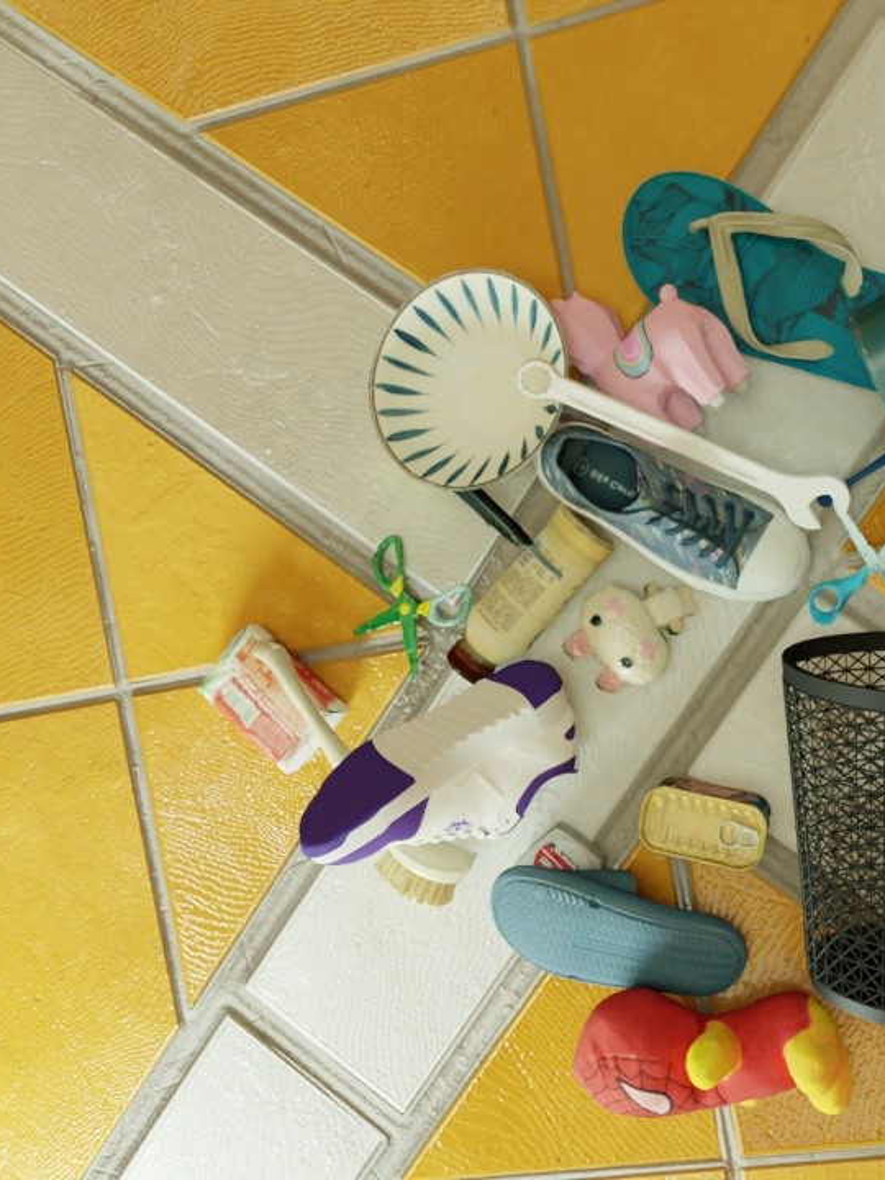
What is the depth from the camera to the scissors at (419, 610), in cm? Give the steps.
Edges: (373, 552), (465, 620)
Real span parallel to the image plane ≈ 9.6 cm
Span in the image = √((465 − 373)² + (620 − 552)²) = 114 px
Focal length ≈ 1500 px
Distance = focal length × real span ÷ span in the image = 1500 × 9.6 ÷ 114 = 126.3 cm
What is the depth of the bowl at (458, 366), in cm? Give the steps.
Edges: (469, 271), (469, 489)
Real span parallel to the image plane ≈ 17.6 cm
Span in the image = 489 − 271 = 218 px
Distance = focal length × real span ÷ span in the image = 1500 × 17.6 ÷ 218 = 121.1 cm
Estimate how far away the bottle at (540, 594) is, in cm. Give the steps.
Edges: (588, 524), (460, 674)
Real span parallel to the image plane ≈ 16.1 cm
Span in the image = √((588 − 460)² + (674 − 524)²) = 197 px
Distance = focal length × real span ÷ span in the image = 1500 × 16.1 ÷ 197 = 122.6 cm
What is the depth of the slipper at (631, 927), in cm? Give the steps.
Edges: (492, 914), (745, 943)
Real span parallel to the image plane ≈ 20.6 cm
Span in the image = √((745 − 492)² + (943 − 914)²) = 255 px
Distance = focal length × real span ÷ span in the image = 1500 × 20.6 ÷ 255 = 121.2 cm
